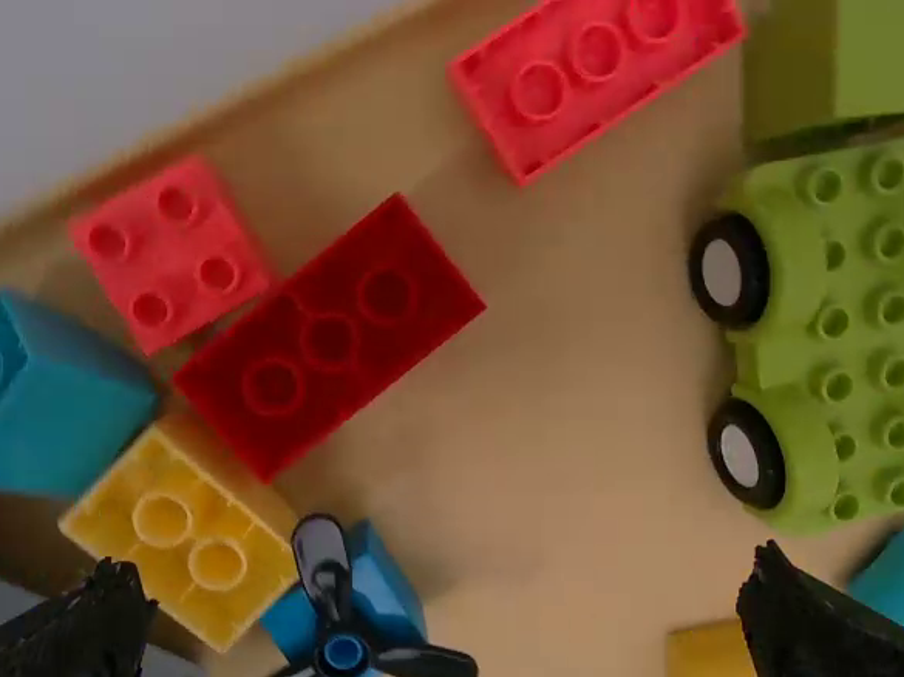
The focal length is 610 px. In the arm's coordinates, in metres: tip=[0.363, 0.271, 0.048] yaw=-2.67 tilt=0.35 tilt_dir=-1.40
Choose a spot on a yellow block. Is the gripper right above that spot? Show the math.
Yellow block: pixel (178, 509)
Going straight down, the gripper lands at: (406, 471)
Error right in the image ≈ -0.056 m
Error up in the image ≈ -0.003 m
Image right, in the arm's axes = (cos(yaw), sin(yaw)) = (cos(-2.67), sin(-2.67)) = (-0.891, -0.454)
Image up, in the arm's axes = (-sin(yaw), cos(yaw)) = (0.454, -0.891)
Move = error right × image right + error up × image up = -0.056 × (-0.891, -0.454) + (-0.003) × (0.454, -0.891) = (0.049, 0.028) m
New position = tip + move = (0.363, 0.271) + (0.049, 0.028) = (0.412, 0.299) m
Distance to move = √(0.049² + 0.028²) = 0.056 m
Lined up (within 0.02 m)? 0.056 ≥ 0.02, so no
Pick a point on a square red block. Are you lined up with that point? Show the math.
Square red block: pixel (167, 248)
Going straight down, the gripper lands at: (406, 471)
Error right in the image ≈ -0.054 m
Error up in the image ≈ 0.059 m
Image right, in the arm's axes = (cos(yaw), sin(yaw)) = (cos(-2.67), sin(-2.67)) = (-0.891, -0.454)
Image up, in the arm's axes = (-sin(yaw), cos(yaw)) = (0.454, -0.891)
Move = error right × image right + error up × image up = -0.054 × (-0.891, -0.454) + 0.059 × (0.454, -0.891) = (0.075, -0.028) m
New position = tip + move = (0.363, 0.271) + (0.075, -0.028) = (0.438, 0.243) m
Distance to move = √(0.075² + (-0.028)²) = 0.080 m
Lined up (within 0.02 m)? 0.080 ≥ 0.02, so no
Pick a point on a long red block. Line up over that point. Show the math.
Long red block: pixel (380, 297)
Going straight down, the gripper lands at: (406, 471)
Error right in the image ≈ -0.007 m
Error up in the image ≈ 0.047 m
Image right, in the arm's axes = (cos(yaw), sin(yaw)) = (cos(-2.67), sin(-2.67)) = (-0.891, -0.454)
Image up, in the arm's axes = (-sin(yaw), cos(yaw)) = (0.454, -0.891)
Move = error right × image right + error up × image up = -0.007 × (-0.891, -0.454) + 0.047 × (0.454, -0.891) = (0.028, -0.039) m
New position = tip + move = (0.363, 0.271) + (0.028, -0.039) = (0.391, 0.232) m
Distance to move = √(0.028² + (-0.039)²) = 0.048 m
Lined up before moving (within 0.02 m)? 0.048 ≥ 0.02, so no
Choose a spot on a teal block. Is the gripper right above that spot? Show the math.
Teal block: pixel (37, 402)
Going straight down, the gripper lands at: (406, 471)
Error right in the image ≈ -0.080 m
Error up in the image ≈ 0.026 m
Image right, in the arm's axes = (cos(yaw), sin(yaw)) = (cos(-2.67), sin(-2.67)) = (-0.891, -0.454)
Image up, in the arm's axes = (-sin(yaw), cos(yaw)) = (0.454, -0.891)
Move = error right × image right + error up × image up = -0.080 × (-0.891, -0.454) + 0.026 × (0.454, -0.891) = (0.083, 0.013) m
New position = tip + move = (0.363, 0.271) + (0.083, 0.013) = (0.446, 0.284) m
Distance to move = √(0.083² + 0.013²) = 0.084 m
Lined up (within 0.02 m)? 0.084 ≥ 0.02, so no
